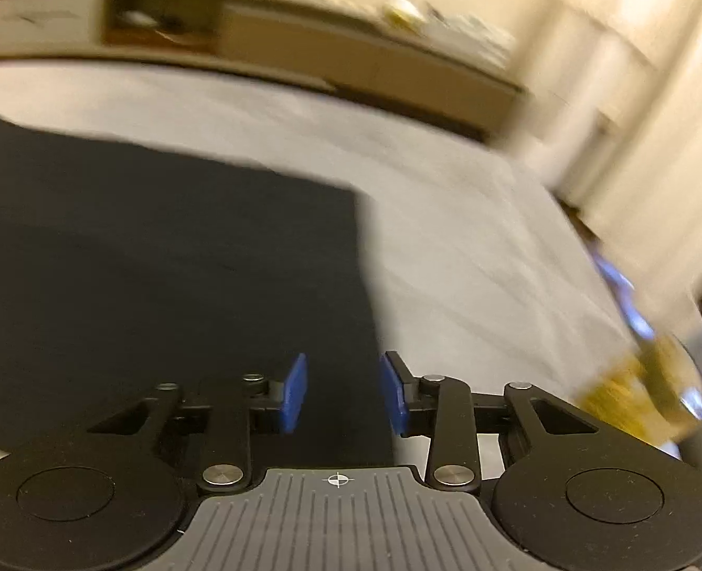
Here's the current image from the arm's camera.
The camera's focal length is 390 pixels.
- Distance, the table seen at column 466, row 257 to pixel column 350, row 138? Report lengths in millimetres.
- 159 mm
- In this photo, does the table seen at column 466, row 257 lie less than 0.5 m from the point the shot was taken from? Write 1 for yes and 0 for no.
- 1
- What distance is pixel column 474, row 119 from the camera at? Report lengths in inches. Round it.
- 56 in
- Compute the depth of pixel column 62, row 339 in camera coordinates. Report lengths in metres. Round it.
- 0.14 m
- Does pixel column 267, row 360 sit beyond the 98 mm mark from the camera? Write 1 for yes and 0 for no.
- 1
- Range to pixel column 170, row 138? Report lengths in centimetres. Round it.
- 27 cm
